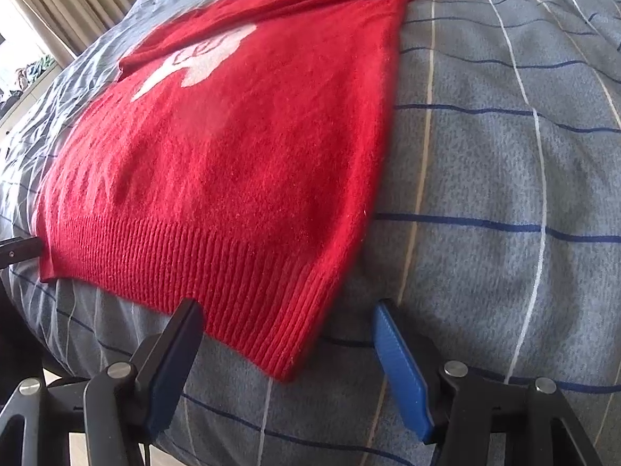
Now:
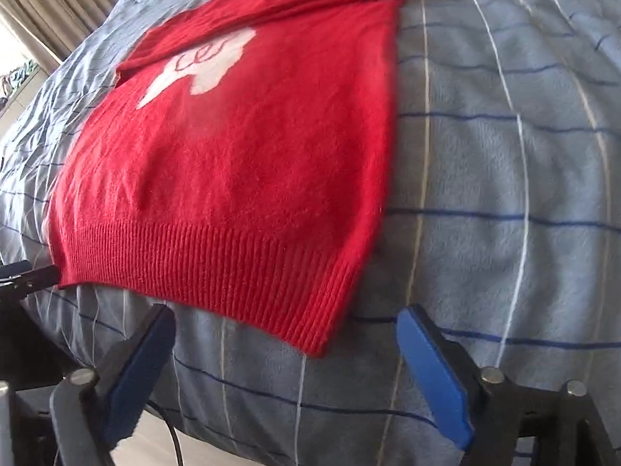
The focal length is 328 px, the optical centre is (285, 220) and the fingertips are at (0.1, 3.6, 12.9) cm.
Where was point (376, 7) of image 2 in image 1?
[383, 0]
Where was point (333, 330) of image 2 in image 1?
[301, 351]
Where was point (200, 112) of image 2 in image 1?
[186, 104]
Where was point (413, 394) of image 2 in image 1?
[395, 432]
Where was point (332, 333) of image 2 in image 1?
[301, 355]
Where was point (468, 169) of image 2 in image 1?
[474, 170]
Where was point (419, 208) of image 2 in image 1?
[413, 214]
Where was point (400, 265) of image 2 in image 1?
[386, 281]
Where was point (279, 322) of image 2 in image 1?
[243, 336]
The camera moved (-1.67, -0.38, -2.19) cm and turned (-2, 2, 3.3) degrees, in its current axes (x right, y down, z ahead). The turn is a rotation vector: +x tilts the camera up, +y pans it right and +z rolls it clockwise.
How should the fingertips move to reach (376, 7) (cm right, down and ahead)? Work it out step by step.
Match in image 1: (383, 0)
Lens distortion: too large to triangulate
Depth ≈ 21.6 cm
Right of the camera ≈ 7.4 cm
Down from the camera ≈ -17.2 cm
Offset = (right, down, depth) - fingertips = (7.4, -17.2, 21.6) - (0.1, 3.6, 12.9) = (7.3, -20.8, 8.7) cm
Between the fingers? no
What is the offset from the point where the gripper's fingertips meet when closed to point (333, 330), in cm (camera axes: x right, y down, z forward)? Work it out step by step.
Match in image 1: (301, 351)
Lens distortion: small
With the camera's turn undone = (301, 351) rotated by (2, -2, -3.3) degrees = (296, 337)
Shift in x = 296 - 333 = -37 px
Pixels from centre = 296 - 285 = 11 px
Depth = (focal length · move right - pixels from centre · move ahead) / shift = (328 · (-1.67) - 11 · (-2.19)) / (-37) = (-547.76 - (-24.09)) / (-37) = -523.67 / (-37) = 14.2 cm
Right of the camera ≈ 2.2 cm
Down from the camera ≈ 5.0 cm
Offset = (right, down, depth) - fingertips = (2.2, 5.0, 14.2) - (0.1, 3.6, 12.9) = (2.1, 1.4, 1.3) cm
Between the fingers? maybe
